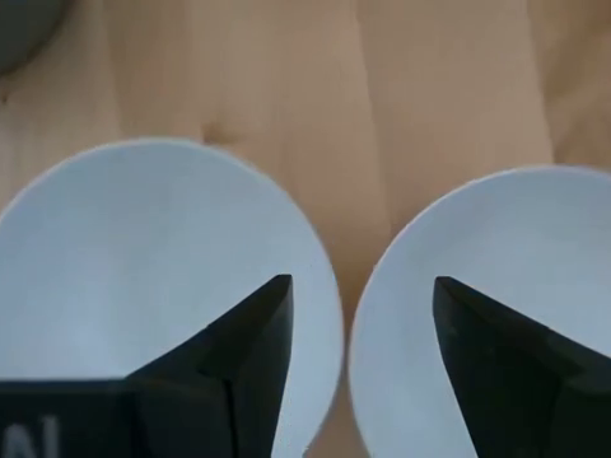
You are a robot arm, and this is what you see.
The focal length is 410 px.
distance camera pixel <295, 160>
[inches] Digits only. 9.0
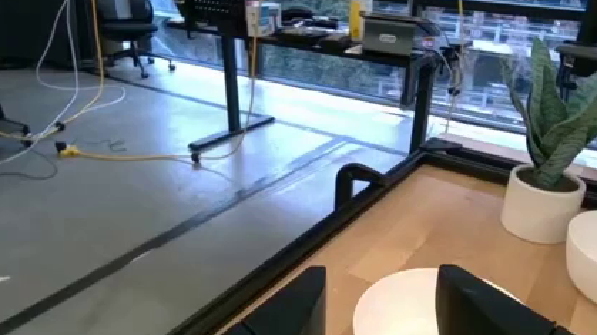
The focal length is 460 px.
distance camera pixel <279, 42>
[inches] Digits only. 92.0
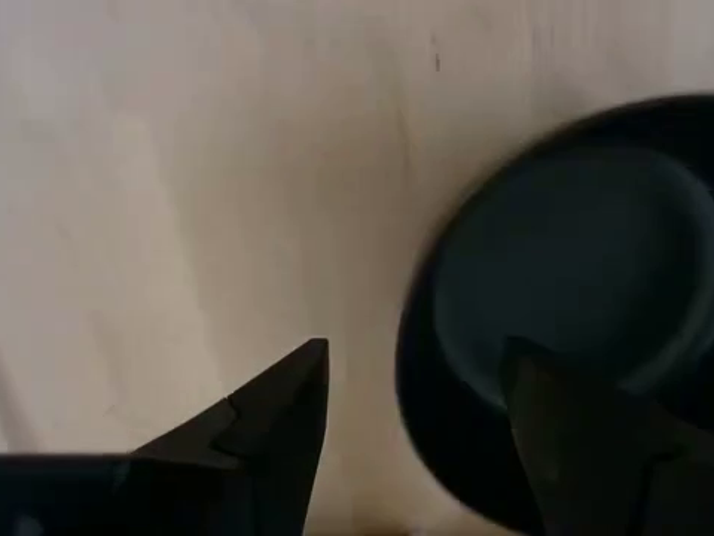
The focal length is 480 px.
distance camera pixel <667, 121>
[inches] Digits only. 6.7
